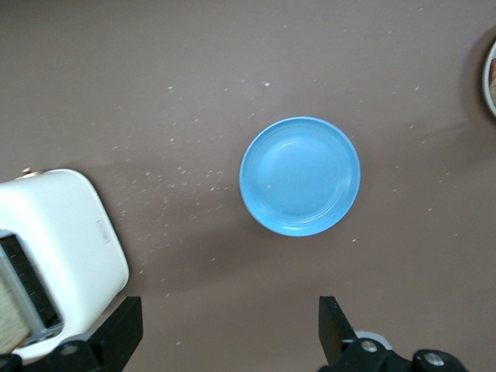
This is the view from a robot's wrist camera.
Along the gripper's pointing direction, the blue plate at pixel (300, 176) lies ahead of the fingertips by 35.0 centimeters.
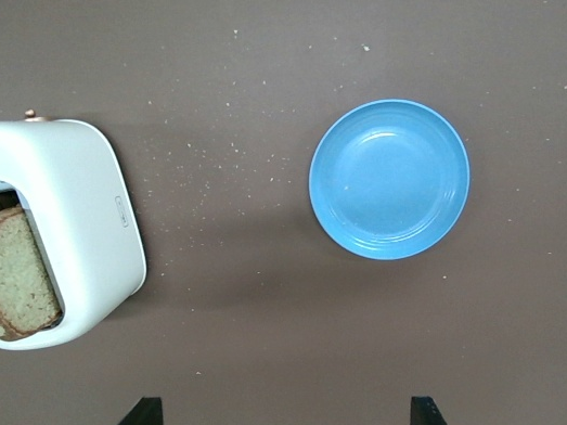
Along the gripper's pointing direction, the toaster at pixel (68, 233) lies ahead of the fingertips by 23.8 centimeters.
